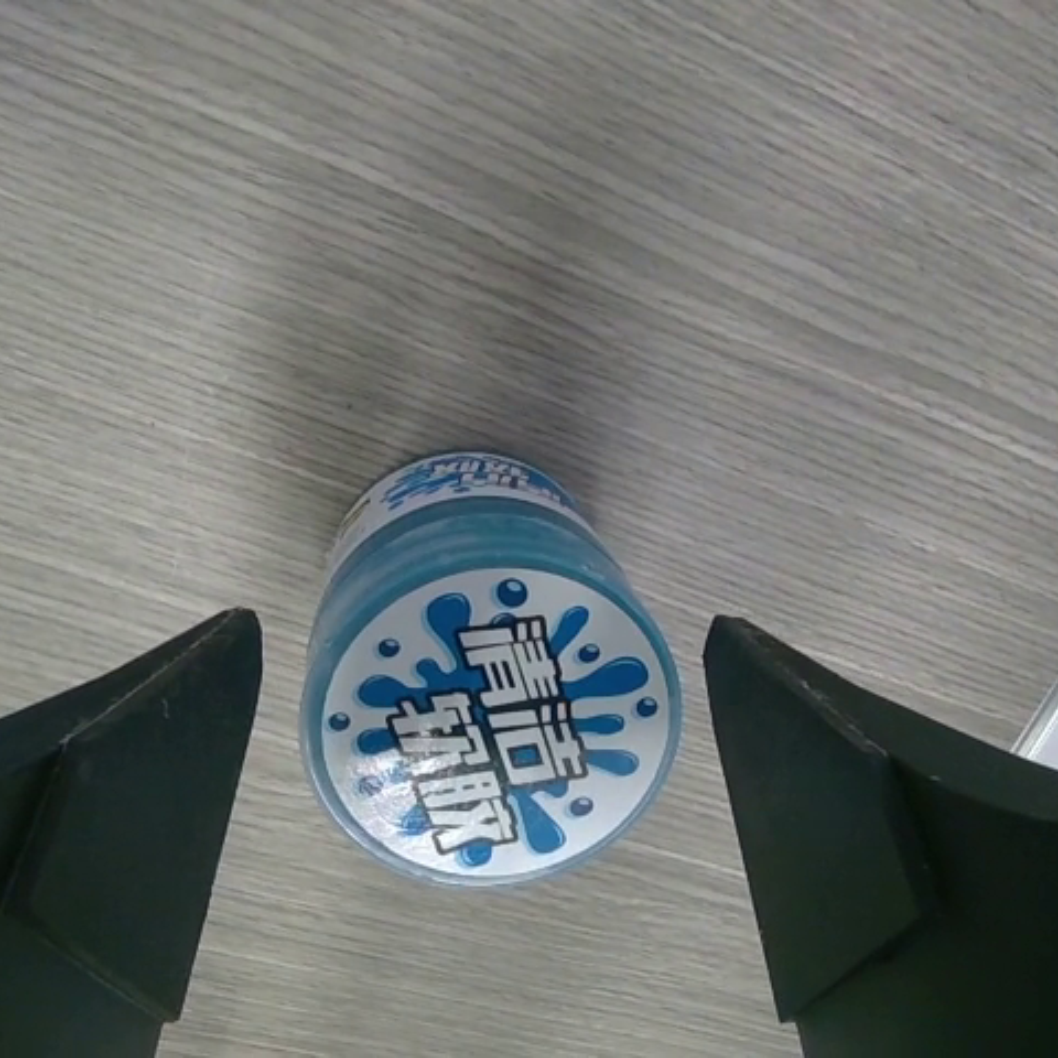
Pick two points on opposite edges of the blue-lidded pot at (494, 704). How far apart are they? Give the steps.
Real size: about 6.0 cm
Edge pixels: (312, 777), (624, 581)
Apparent size = sqrt((624 - 312)^2 + (777 - 581)^2) = 368 px
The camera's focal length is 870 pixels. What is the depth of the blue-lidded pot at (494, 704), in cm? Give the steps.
Distance from the camera = focal length * real size / apparent size = 870 * 6.0 / 368 = 14.2 cm
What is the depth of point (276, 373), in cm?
18.8
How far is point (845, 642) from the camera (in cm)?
22.6
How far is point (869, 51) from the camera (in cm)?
18.1
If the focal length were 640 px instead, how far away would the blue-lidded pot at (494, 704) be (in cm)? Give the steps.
Distance from the camera = focal length * real size / apparent size = 640 * 6.0 / 368 = 10.4 cm
